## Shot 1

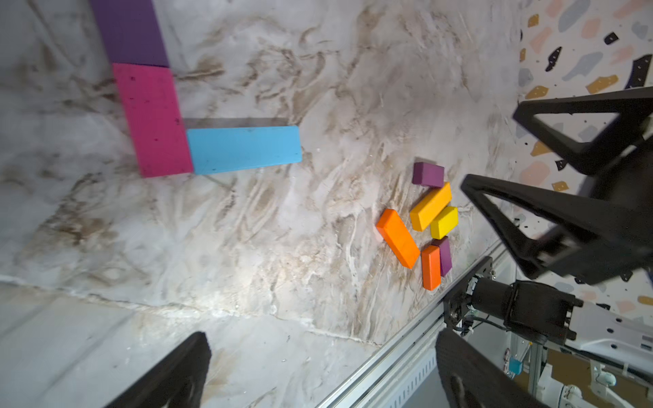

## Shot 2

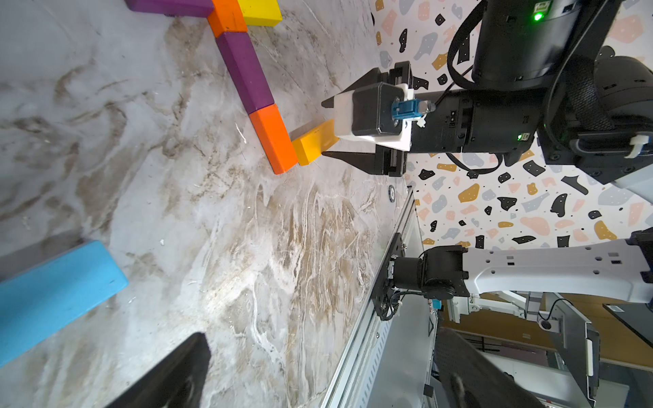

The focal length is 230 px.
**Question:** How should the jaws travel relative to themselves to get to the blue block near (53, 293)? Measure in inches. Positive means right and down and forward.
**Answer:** (-4.9, -0.3, +0.7)

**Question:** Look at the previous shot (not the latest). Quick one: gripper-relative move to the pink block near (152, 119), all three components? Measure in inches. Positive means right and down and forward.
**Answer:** (-4.1, -2.8, +3.5)

